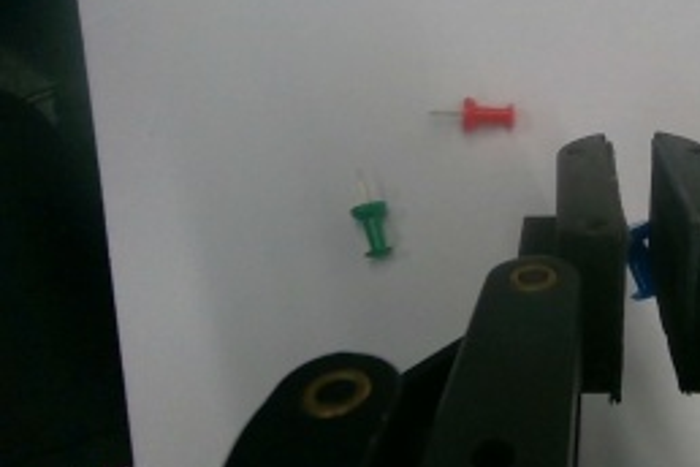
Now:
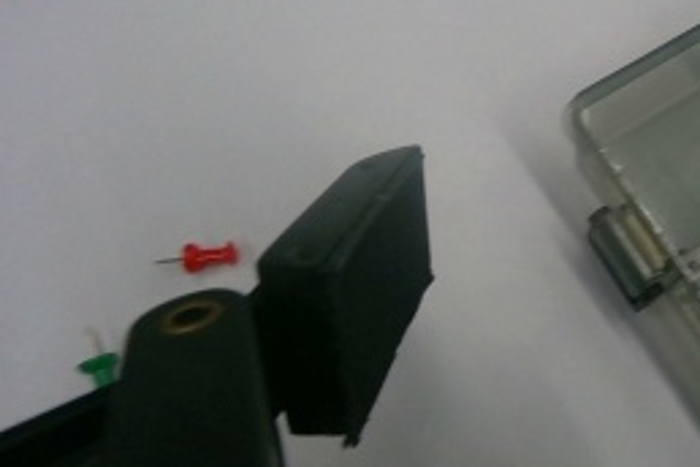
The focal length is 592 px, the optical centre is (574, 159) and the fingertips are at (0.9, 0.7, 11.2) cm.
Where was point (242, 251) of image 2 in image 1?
[521, 115]
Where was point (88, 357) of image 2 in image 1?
[360, 202]
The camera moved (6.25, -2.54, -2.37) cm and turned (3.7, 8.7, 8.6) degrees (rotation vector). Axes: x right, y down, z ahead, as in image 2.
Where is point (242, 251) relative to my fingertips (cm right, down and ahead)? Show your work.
In image 1: (521, 115)
Lens distortion: small
Without the rotation = (521, 115) rotated by (-3.7, -8.7, -8.6) degrees = (426, 168)
Parallax in x = 426 - 242 = 184 px
Pixels from centre = 426 - 574 = -148 px
Depth = (focal length * move right - pixels from centre * move ahead) / parallax = (592 * 6.25 - (-148) * (-2.37)) / 184 = (3700 - 350.76) / 184 = 3349.24 / 184 = 18.2 cm
Right of the camera = (x - centre x) * depth / focal length = (242 - 574) * 18.2 / 592 = -10.2 cm
Down from the camera = (y - centre y) * depth / focal length = (251 - 159) * 18.2 / 592 = 2.8 cm
Offset = (right, down, depth) - fingertips = (-10.2, 2.8, 18.2) - (0.9, 0.7, 11.2) = (-11.1, 2.1, 7.0) cm
Would closing now pinch that exact spot? no
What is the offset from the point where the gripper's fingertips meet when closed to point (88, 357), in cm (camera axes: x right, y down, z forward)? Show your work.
In image 1: (360, 202)
Lens distortion: small
Without the rotation = (360, 202) rotated by (-3.7, -8.7, -8.6) degrees = (262, 286)
Parallax in x = 262 - 88 = 174 px
Pixels from centre = 262 - 574 = -312 px
Depth = (focal length * move right - pixels from centre * move ahead) / parallax = (592 * 6.25 - (-312) * (-2.37)) / 174 = (3700 - 739.44) / 174 = 2960.56 / 174 = 17.0 cm
Right of the camera = (x - centre x) * depth / focal length = (88 - 574) * 17.0 / 592 = -14.0 cm
Down from the camera = (y - centre y) * depth / focal length = (357 - 159) * 17.0 / 592 = 5.7 cm
Offset = (right, down, depth) - fingertips = (-14.0, 5.7, 17.0) - (0.9, 0.7, 11.2) = (-14.9, 5.0, 5.8) cm
Would closing now pinch that exact spot? no
